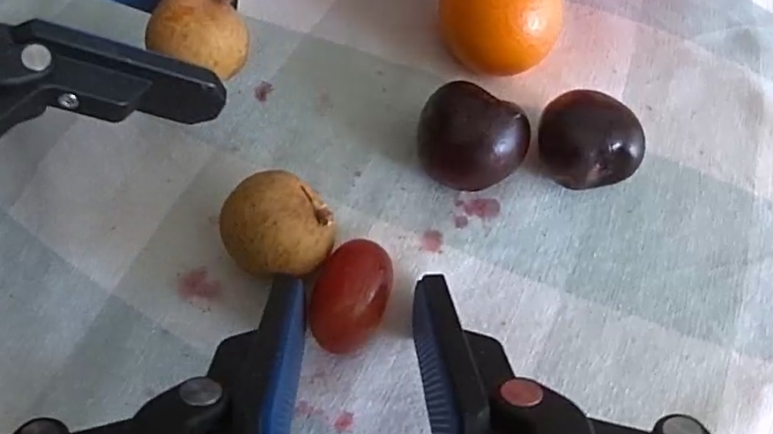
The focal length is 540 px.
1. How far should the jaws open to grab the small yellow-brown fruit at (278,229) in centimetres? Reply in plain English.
2.7 centimeters or so.
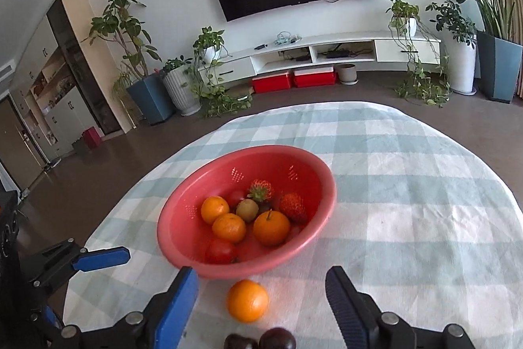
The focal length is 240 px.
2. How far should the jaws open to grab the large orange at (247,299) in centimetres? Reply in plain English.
3.6 centimeters or so.
